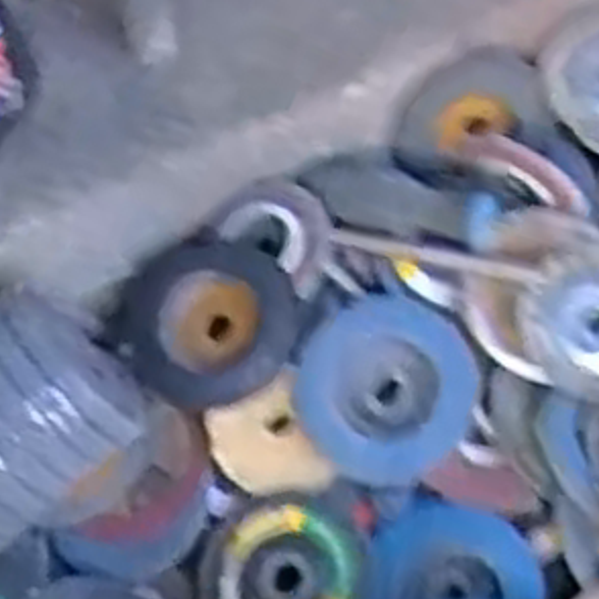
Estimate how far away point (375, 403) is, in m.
0.767
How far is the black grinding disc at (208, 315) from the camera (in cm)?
77.1
